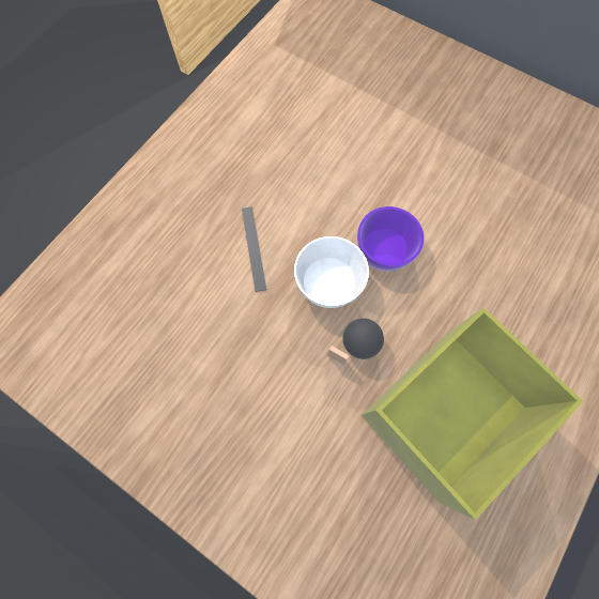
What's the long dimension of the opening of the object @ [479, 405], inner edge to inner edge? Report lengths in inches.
7.9 inches
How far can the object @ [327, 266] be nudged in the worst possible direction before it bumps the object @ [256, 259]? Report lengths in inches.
2.4 inches
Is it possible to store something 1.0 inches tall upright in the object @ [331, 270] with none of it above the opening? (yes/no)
yes
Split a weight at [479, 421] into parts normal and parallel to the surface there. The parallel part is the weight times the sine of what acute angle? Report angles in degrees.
0°
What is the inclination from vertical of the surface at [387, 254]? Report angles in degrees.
90°
